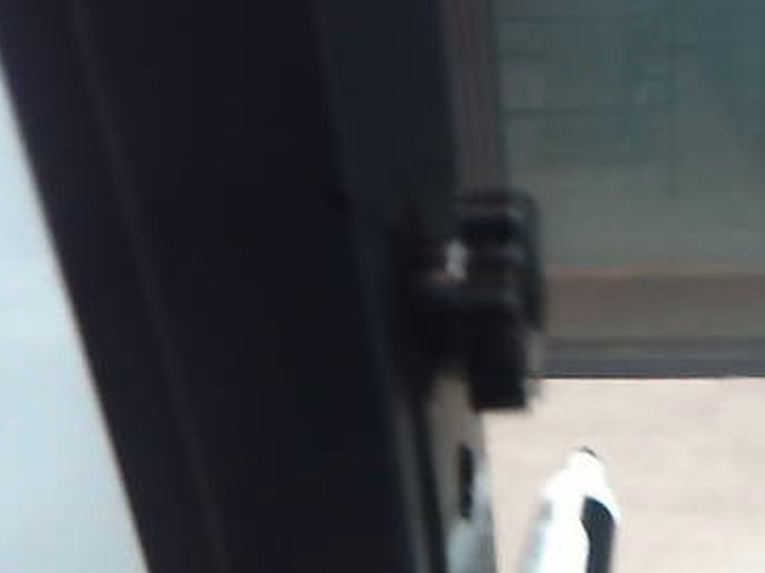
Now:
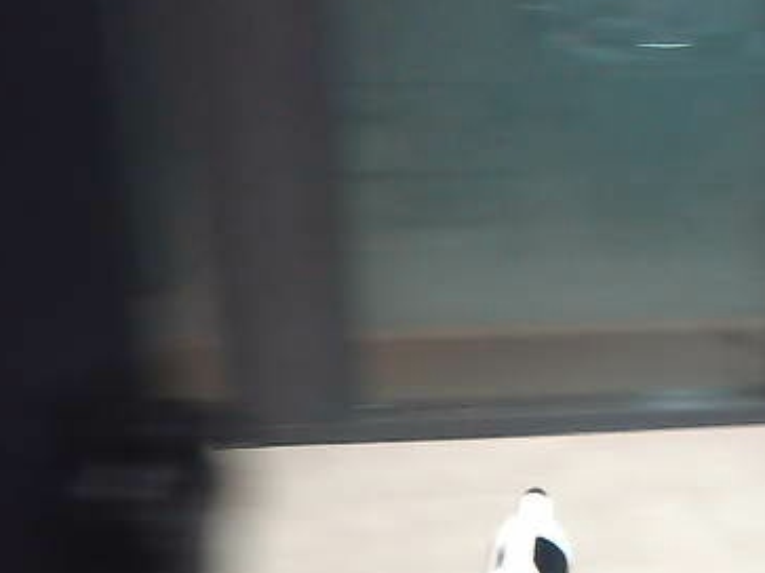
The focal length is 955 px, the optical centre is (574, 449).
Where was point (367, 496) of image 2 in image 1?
[523, 439]
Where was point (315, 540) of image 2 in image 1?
hidden
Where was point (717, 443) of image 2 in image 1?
out of view
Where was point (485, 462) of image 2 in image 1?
[639, 409]
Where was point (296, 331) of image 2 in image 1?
hidden
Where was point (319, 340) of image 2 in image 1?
hidden
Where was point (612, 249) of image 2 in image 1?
out of view
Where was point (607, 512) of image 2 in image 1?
[763, 464]
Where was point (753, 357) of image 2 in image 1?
out of view
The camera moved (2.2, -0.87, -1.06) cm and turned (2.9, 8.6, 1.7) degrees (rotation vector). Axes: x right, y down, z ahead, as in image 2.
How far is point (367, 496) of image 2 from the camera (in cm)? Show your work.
Match in image 1: (523, 439)
Lens distortion: small
Corrected for the turn = (523, 439) rotated by (-2.9, -8.6, -1.7) degrees = (377, 491)
Disparity in x = 377 - 367 = 10 px
Pixels from centre = 377 - 574 = -197 px
Depth = (focal length · move right - pixels from centre · move ahead) / disparity = (955 · 2.2 - (-197) · (-1.06)) / 10 = (2101 - 208.82) / 10 = 1892.18 / 10 = 189.2 cm
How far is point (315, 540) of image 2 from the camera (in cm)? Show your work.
Match in image 1: hidden, so can't triangulate
Estimated depth ≈ 173.8 cm
